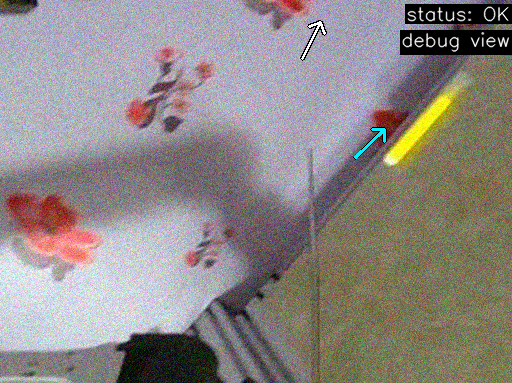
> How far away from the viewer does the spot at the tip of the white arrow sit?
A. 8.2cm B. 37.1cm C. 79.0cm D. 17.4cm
C
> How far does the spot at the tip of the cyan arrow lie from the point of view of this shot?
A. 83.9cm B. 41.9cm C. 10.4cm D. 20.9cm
A
